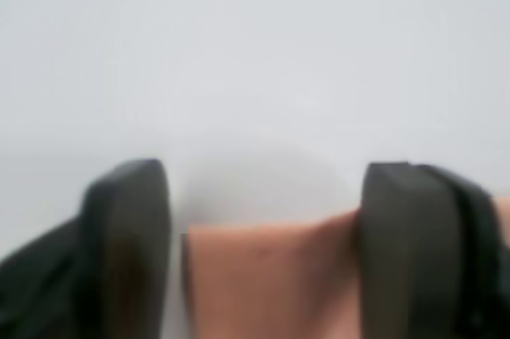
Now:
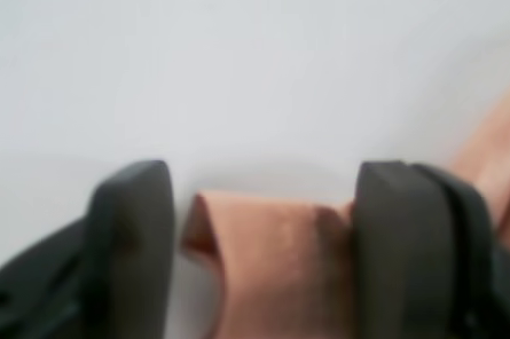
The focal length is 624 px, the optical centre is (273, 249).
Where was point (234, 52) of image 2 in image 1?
[351, 157]
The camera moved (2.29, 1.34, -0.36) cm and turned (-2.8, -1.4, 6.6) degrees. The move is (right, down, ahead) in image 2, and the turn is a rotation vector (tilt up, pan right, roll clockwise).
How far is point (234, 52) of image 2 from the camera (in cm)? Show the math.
In image 1: (351, 157)
Lens distortion: small
Without the rotation = (351, 157) rotated by (2.8, 1.4, -6.6) degrees = (354, 116)
Shift in x = 354 − 234 = 120 px
Pixels from centre = 354 − 273 = 81 px
Depth = (focal length × move right − pixels from centre × move ahead) ÷ shift = (624 × 2.29 − 81 × (-0.36)) ÷ 120 = (1428.96 − (-29.16)) ÷ 120 = 1458.12 ÷ 120 = 12.2 cm
